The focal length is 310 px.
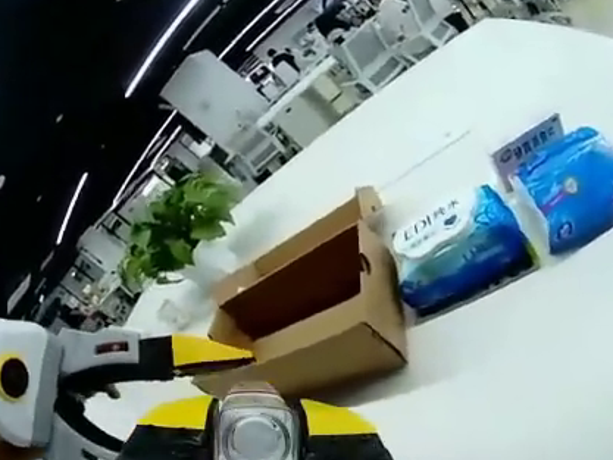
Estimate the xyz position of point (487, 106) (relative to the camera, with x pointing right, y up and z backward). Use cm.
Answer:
(34.5, 23.3, -47.9)

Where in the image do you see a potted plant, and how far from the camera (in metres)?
(166, 231), 0.718 metres

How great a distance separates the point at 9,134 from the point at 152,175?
3044 mm

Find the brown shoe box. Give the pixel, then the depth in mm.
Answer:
(307,303), 457 mm

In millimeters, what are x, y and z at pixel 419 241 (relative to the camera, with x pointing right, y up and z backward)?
(119, -11, -312)

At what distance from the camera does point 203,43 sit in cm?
476.8

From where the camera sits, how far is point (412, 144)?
59.9 cm

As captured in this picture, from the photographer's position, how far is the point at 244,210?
47.08 inches

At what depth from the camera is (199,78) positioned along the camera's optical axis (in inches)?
191.58

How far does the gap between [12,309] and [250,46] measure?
722.3 cm

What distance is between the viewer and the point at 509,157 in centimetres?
31.0

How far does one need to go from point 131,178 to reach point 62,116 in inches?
85.53

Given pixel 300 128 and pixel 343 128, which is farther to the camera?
pixel 300 128

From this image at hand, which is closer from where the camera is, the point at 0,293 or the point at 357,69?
the point at 357,69

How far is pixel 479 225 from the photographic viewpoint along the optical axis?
0.878 ft

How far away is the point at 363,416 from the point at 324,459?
26.1cm

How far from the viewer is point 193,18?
12.566ft

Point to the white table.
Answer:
(535,362)

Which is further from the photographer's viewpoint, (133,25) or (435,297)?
(133,25)

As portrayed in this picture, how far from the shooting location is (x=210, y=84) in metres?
4.943
